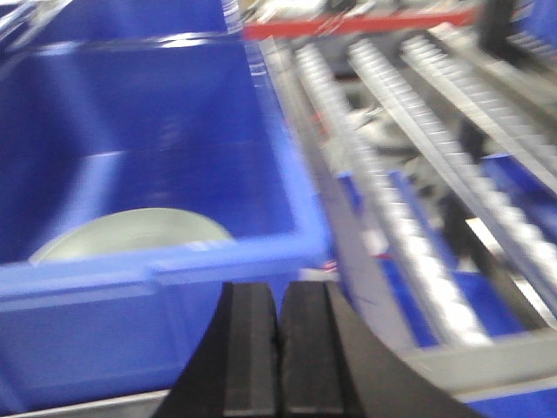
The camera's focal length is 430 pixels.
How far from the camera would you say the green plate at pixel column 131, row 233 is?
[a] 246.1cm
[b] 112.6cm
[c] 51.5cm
c
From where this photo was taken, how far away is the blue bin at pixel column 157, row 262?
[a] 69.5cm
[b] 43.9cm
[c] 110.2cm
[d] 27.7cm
d
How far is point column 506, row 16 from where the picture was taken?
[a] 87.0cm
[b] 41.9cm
a
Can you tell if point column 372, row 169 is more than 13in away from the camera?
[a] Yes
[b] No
a
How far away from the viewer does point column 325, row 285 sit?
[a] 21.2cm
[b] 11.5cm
b
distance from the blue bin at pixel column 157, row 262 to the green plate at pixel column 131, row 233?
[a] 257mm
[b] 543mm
a
